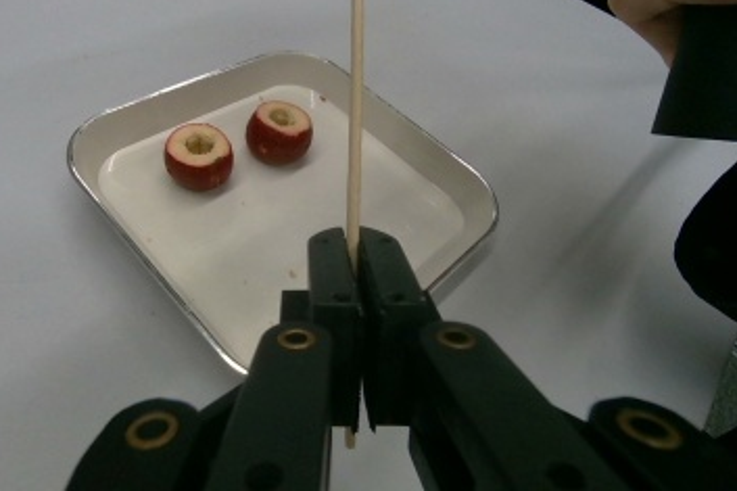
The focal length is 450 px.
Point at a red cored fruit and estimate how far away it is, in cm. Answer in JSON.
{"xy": [199, 159], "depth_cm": 18.9}
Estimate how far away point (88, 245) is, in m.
0.180
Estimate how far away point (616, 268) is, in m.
0.224
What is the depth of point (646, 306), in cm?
21.2
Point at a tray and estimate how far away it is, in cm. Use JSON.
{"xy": [218, 241], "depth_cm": 18.9}
